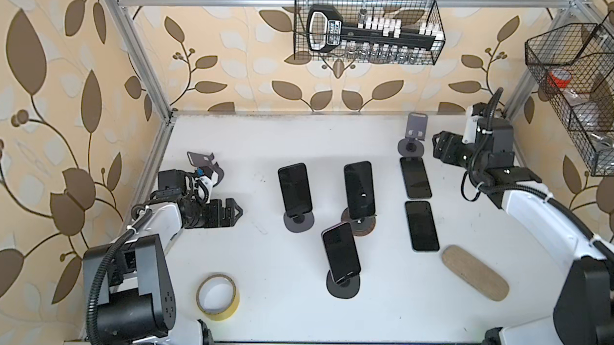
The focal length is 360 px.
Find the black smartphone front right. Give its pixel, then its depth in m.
(416, 179), 1.058 m
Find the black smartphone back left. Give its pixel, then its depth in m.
(297, 191), 0.911 m
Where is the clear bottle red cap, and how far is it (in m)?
(577, 103), 0.708 m
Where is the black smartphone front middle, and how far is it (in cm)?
(340, 248), 78.9 cm
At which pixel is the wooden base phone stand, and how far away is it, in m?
(362, 227), 0.964 m
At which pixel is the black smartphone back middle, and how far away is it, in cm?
(357, 175), 88.0 cm
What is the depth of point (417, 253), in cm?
91.5
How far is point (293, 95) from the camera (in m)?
1.211
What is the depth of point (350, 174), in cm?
88.0
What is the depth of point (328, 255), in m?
0.775
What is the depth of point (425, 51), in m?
0.871
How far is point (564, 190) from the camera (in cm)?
99.5
